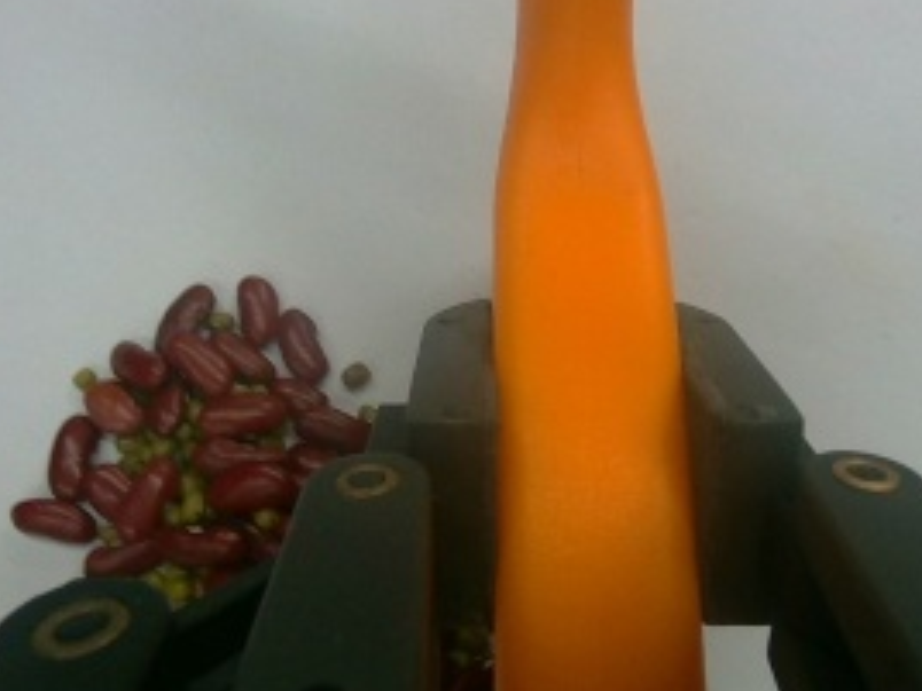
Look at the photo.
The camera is 14.9 cm above the table.
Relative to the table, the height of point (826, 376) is 0.0 cm.
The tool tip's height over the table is 4.2 cm.
